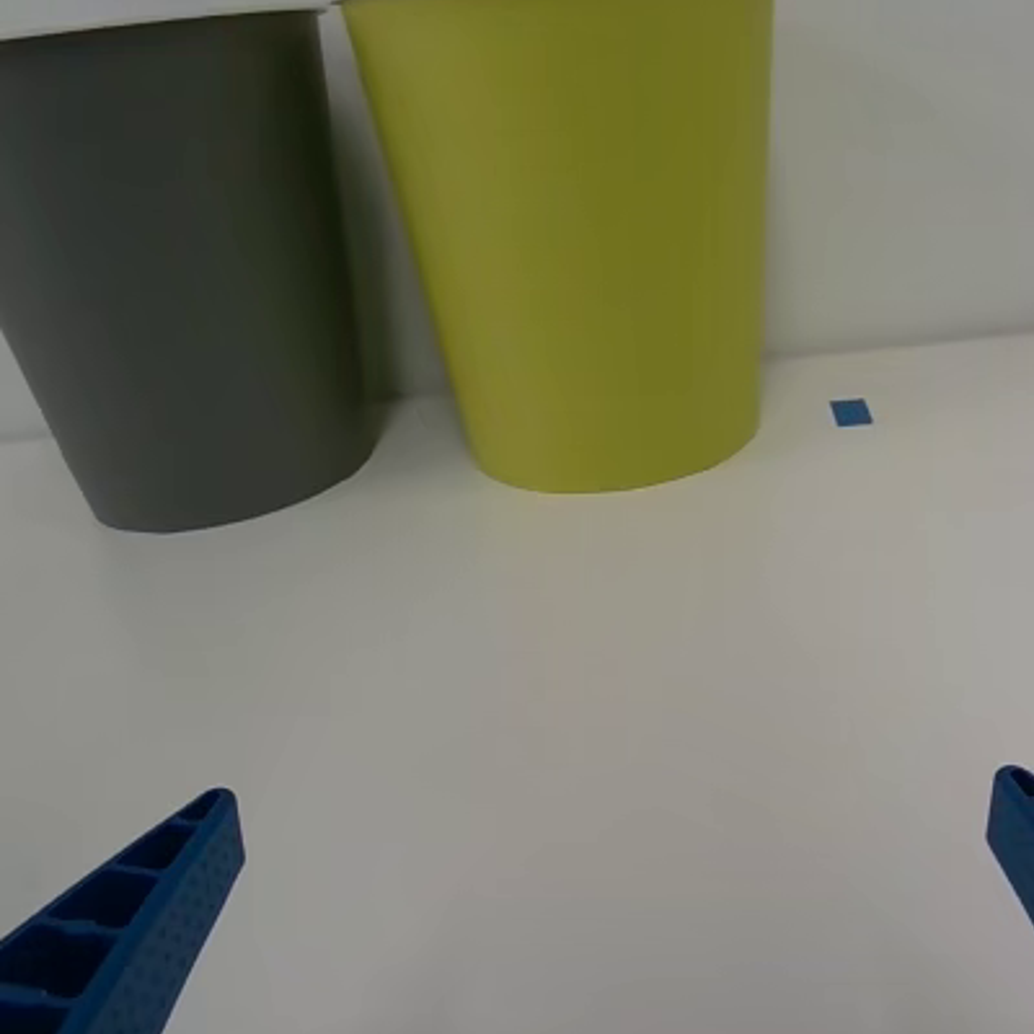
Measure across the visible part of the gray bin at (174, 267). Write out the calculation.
Physical span: about 22.7 cm
Opposite edges: (140, 25), (204, 525)
Span in the image = sqrt((204 - 140)^2 + (525 - 25)^2) = 504 px
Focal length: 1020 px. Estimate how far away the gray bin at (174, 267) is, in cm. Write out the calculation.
Depth = focal length * physical span / span in the image = 1020 * 22.7 / 504 = 45.9 cm
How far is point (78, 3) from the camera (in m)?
0.550
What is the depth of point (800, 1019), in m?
0.226
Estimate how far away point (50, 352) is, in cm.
46.4
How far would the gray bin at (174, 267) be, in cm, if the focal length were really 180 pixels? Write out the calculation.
Depth = focal length * physical span / span in the image = 180 * 22.7 / 504 = 8.1 cm
